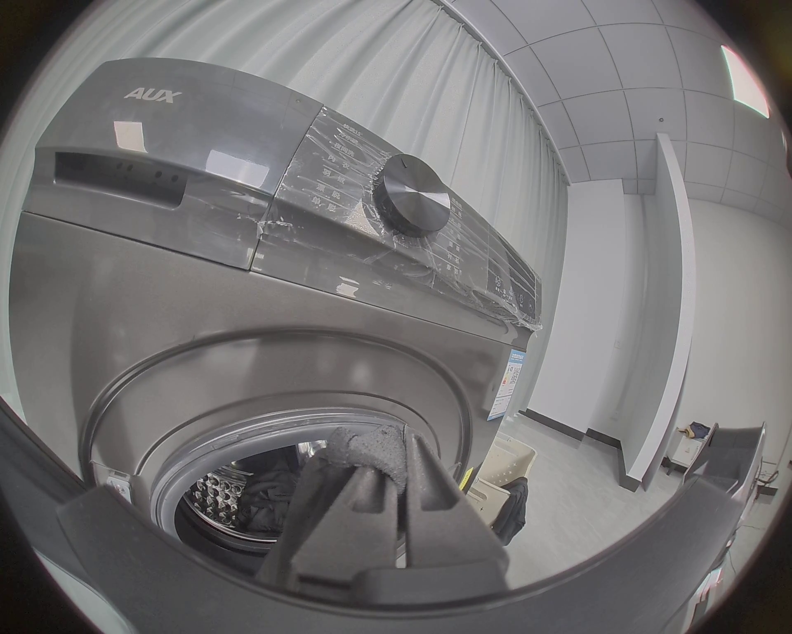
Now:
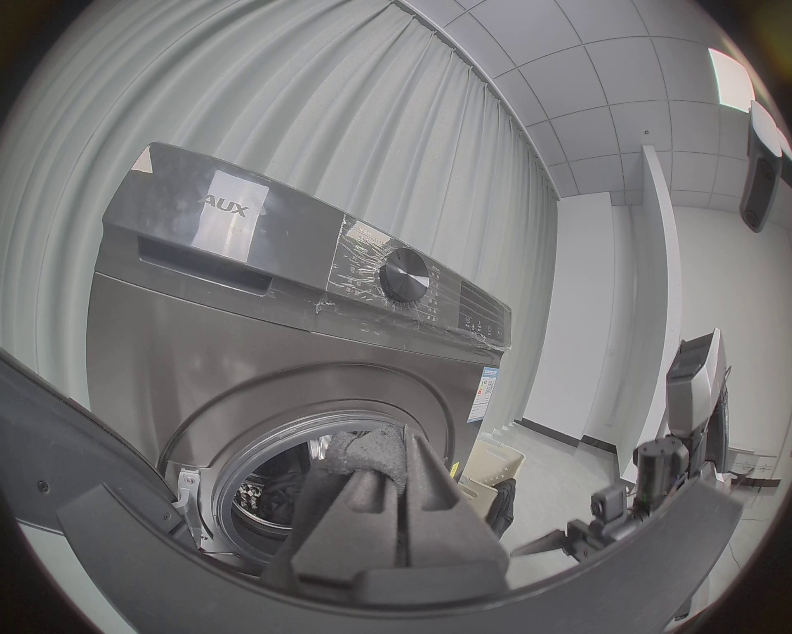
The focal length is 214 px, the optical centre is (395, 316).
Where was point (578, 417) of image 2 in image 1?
[585, 410]
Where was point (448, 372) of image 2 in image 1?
[470, 354]
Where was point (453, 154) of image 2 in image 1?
[463, 125]
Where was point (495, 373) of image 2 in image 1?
[521, 358]
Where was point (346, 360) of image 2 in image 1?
[314, 327]
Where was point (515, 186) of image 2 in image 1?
[527, 165]
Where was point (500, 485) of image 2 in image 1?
[511, 486]
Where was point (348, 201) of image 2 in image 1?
hidden
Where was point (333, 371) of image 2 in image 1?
[294, 345]
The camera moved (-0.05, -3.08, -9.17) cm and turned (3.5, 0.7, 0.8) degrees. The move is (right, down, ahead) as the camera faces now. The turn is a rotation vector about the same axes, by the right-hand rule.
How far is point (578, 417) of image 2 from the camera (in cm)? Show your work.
Same point in image 1: (585, 410)
Lens distortion: too large to triangulate
Depth by eye ≈ 164.3 cm
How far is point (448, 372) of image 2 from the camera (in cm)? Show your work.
Same point in image 1: (470, 354)
Lens distortion: small
Corrected for the turn = (470, 354) rotated by (-3.5, -0.7, -0.8) degrees = (469, 366)
Parallax in x = 469 - 448 = 21 px
Pixels from centre = 469 - 395 = 74 px
Depth = (focal length × move right - pixels from centre × move ahead) / parallax = (214 × (-0.05) - 74 × (-9.17)) / 21 = (-10.7 - (-678.58)) / 21 = 667.88 / 21 = 31.8 cm
